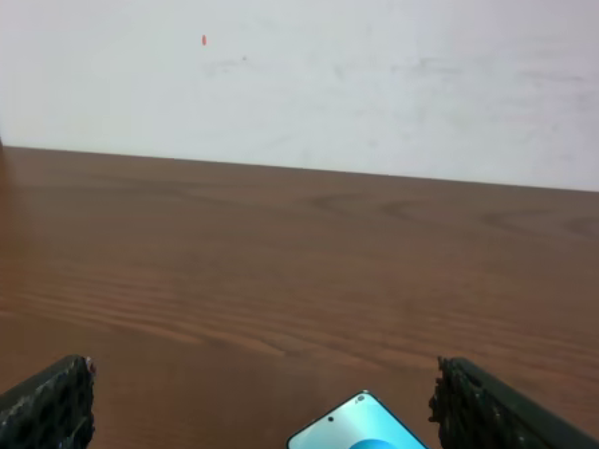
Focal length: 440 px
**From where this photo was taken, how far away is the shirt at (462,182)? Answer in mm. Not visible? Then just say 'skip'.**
skip

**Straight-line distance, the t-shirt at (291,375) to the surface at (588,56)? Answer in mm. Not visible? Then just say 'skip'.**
skip

**Point to the white wall. Not visible? Then just say 'skip'.**
(369,67)

**Is distance camera to the surface at (26,311) smaller than 160 millimeters? (yes/no)**
No.

